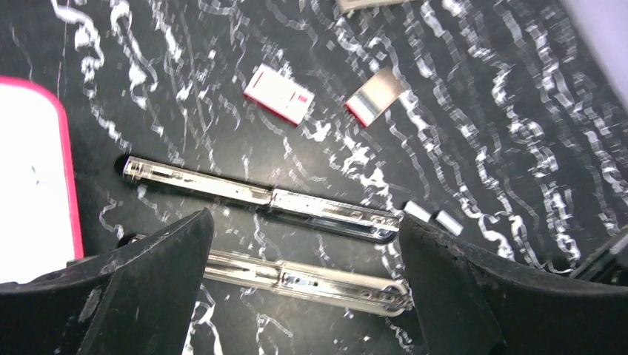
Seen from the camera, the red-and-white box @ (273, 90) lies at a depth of 13.7 in.
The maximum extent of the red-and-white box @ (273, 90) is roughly 2.7 in.
